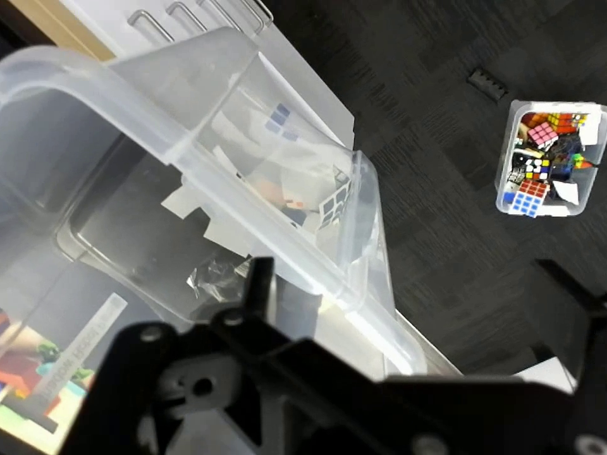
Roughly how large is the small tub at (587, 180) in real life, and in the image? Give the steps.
Real span ≈ 33.6 cm
Opposite edges: (541, 216), (564, 101)
Span in the image = sqrt((564 - 541)^2 + (216 - 101)^2) = 117 px
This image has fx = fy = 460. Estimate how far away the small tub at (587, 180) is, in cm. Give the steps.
Depth = focal length * real span / span in the image = 460 * 33.6 / 117 = 132.1 cm
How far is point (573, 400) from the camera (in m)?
0.081
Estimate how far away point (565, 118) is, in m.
1.251
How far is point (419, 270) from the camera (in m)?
1.698
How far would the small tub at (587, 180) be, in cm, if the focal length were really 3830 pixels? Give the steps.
Depth = focal length * real span / span in the image = 3830 * 33.6 / 117 = 1099.9 cm
